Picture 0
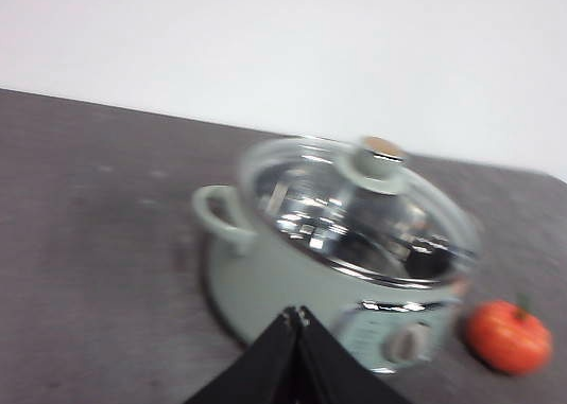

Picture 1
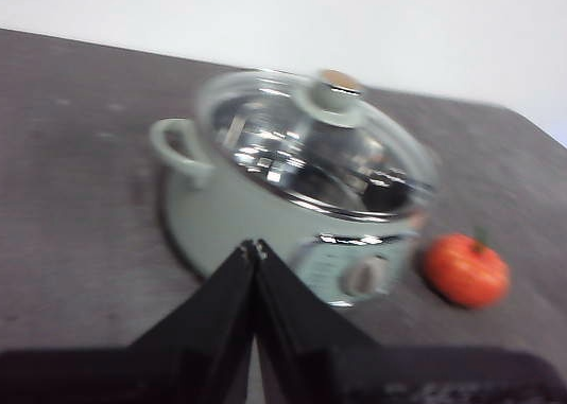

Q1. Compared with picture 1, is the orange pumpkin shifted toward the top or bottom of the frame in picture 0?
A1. bottom

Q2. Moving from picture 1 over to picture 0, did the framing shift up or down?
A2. up

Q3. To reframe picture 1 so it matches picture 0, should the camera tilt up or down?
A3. up

